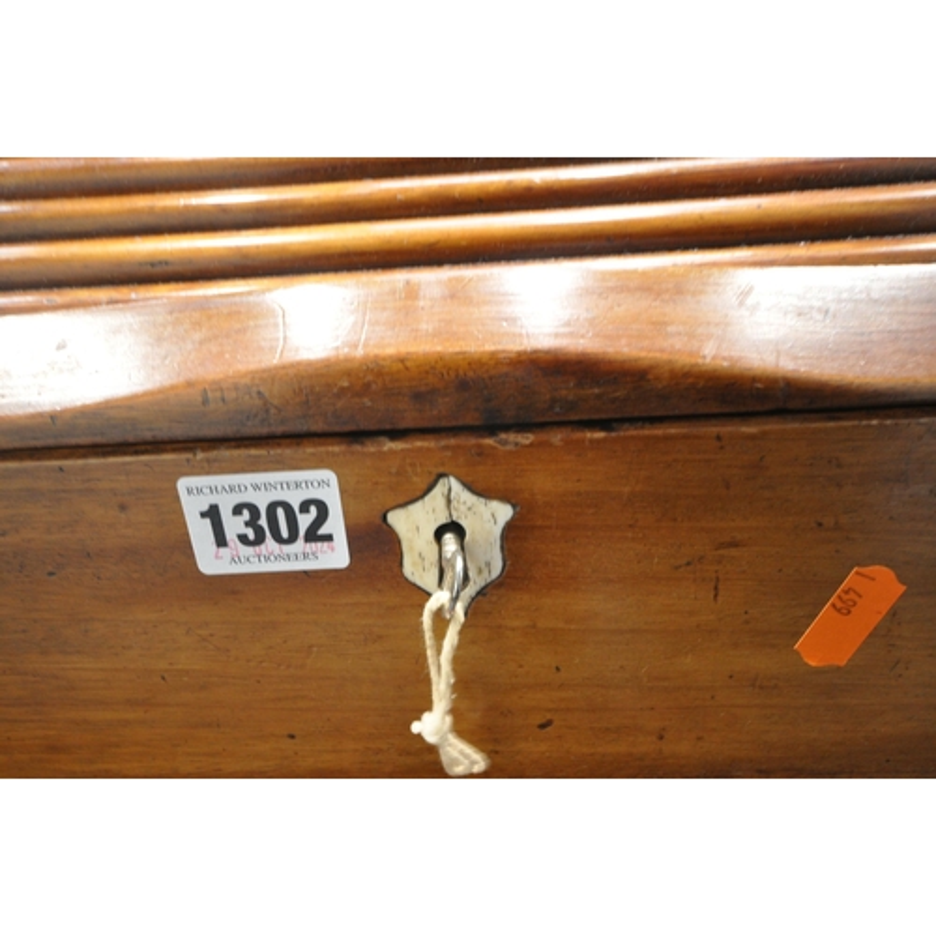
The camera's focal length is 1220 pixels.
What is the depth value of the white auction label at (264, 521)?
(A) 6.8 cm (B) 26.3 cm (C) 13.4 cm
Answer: (B) 26.3 cm
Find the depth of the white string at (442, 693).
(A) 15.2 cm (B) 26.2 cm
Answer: (B) 26.2 cm
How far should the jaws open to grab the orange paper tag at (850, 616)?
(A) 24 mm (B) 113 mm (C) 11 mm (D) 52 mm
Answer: (C) 11 mm
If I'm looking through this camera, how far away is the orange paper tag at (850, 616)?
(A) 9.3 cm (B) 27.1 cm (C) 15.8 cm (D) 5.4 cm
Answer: (B) 27.1 cm
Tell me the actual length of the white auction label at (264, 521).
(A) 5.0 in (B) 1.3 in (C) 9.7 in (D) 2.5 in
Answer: (B) 1.3 in
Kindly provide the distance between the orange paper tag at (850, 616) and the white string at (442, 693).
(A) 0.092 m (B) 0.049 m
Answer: (A) 0.092 m
